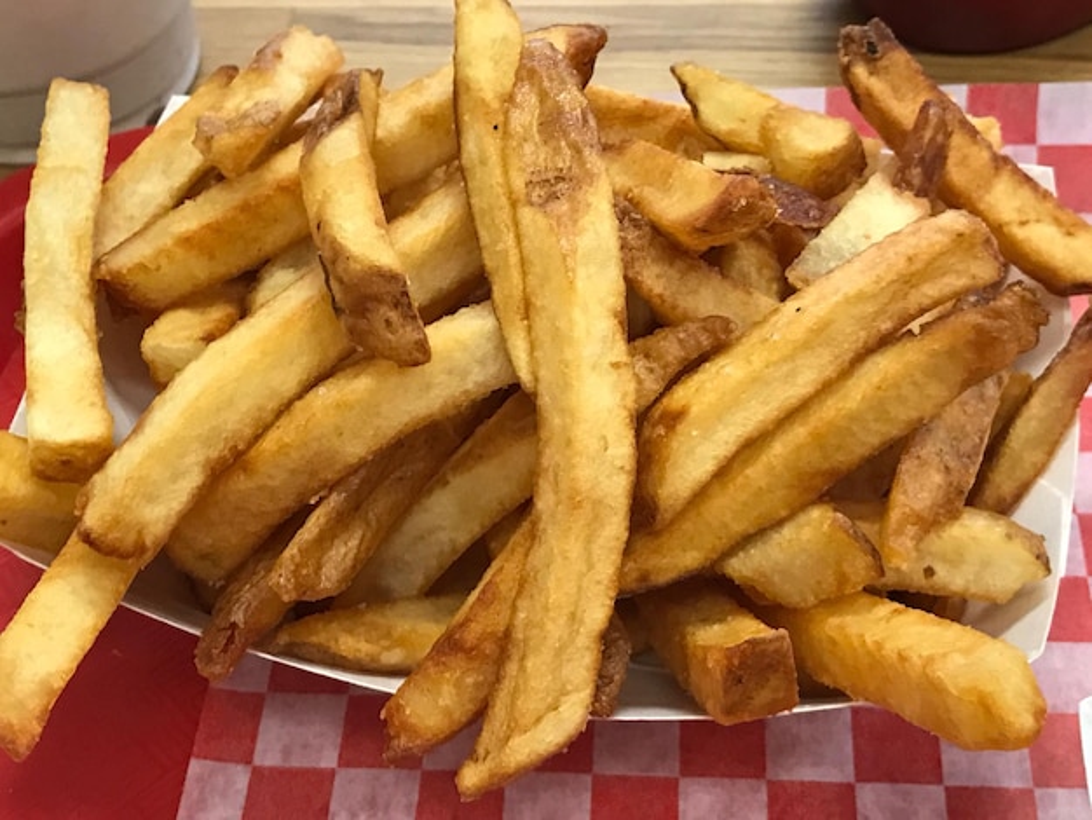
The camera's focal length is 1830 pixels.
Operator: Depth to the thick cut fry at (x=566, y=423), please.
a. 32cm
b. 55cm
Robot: a.
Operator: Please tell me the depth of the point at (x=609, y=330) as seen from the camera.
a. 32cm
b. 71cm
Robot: a.
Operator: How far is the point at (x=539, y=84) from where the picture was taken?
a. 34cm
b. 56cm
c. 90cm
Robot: a.
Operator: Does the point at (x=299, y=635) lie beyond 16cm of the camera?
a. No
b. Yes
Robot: b.
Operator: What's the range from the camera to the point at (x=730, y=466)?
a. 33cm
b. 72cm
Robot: a.
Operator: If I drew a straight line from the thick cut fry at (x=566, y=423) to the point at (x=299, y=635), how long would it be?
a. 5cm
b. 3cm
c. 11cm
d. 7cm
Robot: d.
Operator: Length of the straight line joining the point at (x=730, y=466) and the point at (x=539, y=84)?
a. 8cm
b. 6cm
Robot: a.
